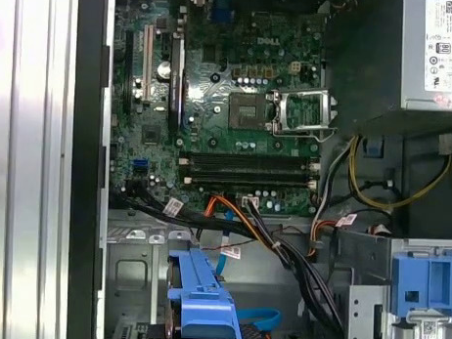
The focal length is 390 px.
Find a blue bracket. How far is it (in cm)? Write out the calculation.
Position in the image: (449, 284)
Opposite edges: (440, 257), (440, 311)
Size in the image = 311 - 257 = 54 px
Actual size ~ 4.2 cm
Distance = focal length * actual size / size in the image = 390 * 4.2 / 54 = 30.3 cm
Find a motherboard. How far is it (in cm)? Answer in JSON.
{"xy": [219, 113], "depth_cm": 44.7}
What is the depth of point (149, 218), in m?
0.46
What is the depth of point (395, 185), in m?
0.46
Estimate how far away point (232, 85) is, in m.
0.45
